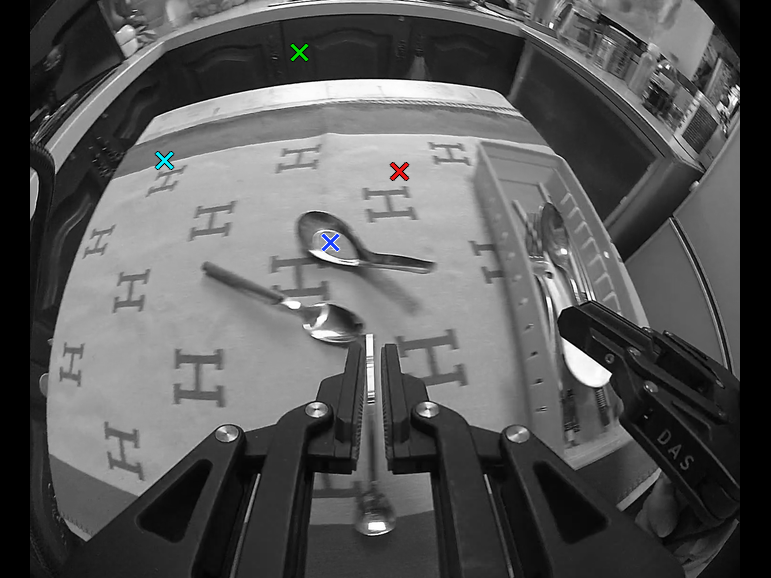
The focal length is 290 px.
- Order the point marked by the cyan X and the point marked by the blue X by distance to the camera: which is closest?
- Looks like the point marked by the blue X.
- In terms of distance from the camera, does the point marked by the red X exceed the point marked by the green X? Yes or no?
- No
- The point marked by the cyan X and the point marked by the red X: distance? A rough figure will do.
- 0.32 m
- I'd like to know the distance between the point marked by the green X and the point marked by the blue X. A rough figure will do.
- Around 0.74 m, point to point.
